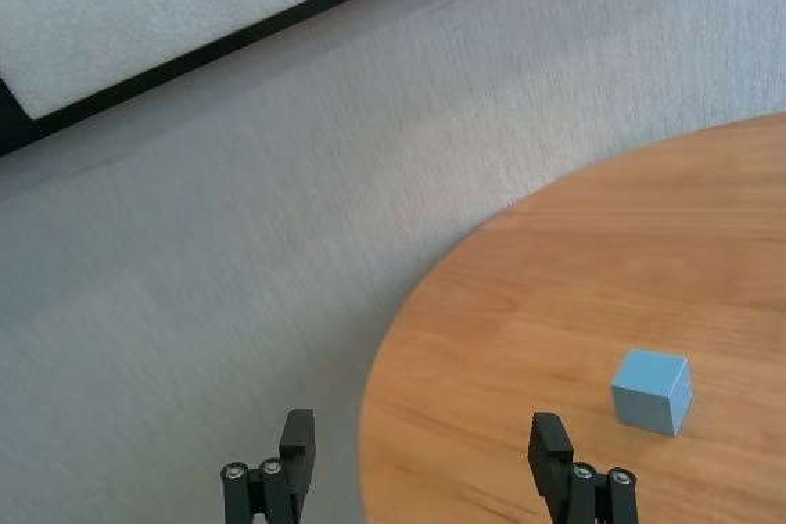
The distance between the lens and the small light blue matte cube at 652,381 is 0.279 metres.
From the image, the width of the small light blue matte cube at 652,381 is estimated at 0.044 metres.
